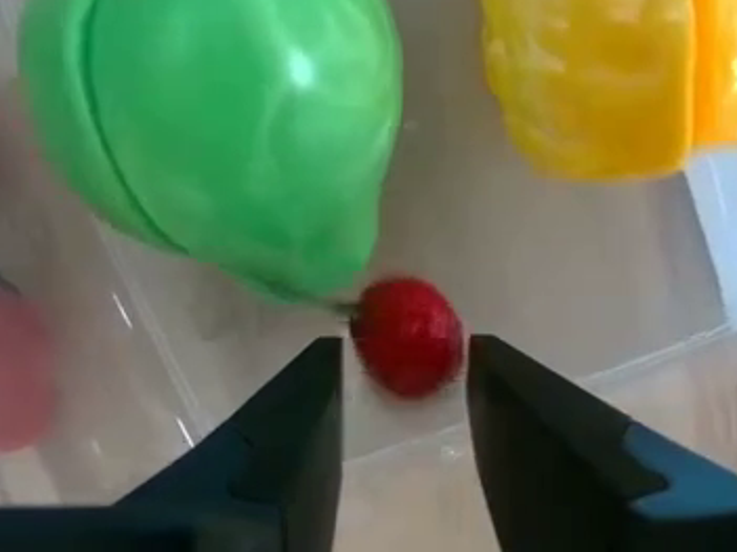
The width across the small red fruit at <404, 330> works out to 1.8 cm.
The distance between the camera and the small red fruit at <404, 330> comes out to 11.6 cm.
